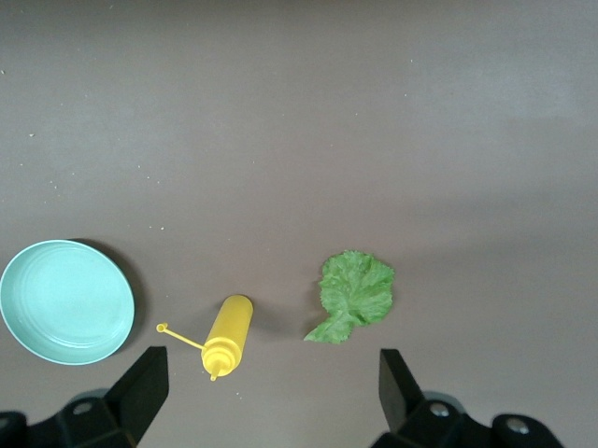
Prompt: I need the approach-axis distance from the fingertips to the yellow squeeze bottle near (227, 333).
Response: Still 263 mm.

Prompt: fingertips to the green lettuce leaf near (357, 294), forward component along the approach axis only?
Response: Close to 375 mm.

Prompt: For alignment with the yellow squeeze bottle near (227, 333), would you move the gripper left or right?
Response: Pretty sure it's left.

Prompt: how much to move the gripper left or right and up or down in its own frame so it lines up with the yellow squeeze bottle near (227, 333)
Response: Move 76 mm to the left and 102 mm down.

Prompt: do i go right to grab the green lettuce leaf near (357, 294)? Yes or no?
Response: Yes

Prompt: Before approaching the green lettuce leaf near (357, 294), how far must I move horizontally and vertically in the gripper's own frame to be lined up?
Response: To center the green lettuce leaf near (357, 294) on the tool axis, the gripper moves 99 mm to the right and 89 mm down.

